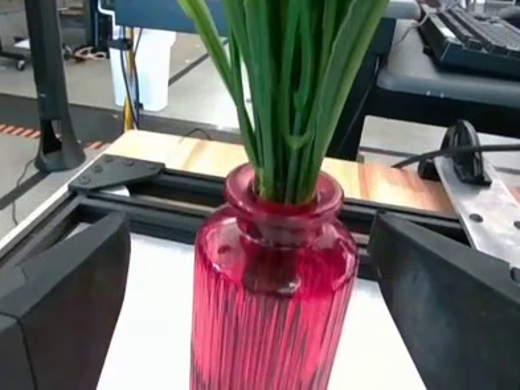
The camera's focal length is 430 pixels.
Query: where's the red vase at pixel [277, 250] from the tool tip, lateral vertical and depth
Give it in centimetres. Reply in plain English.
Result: 0.7 centimeters right, 1.0 centimeters down and 0.6 centimeters forward, relative to the hand.
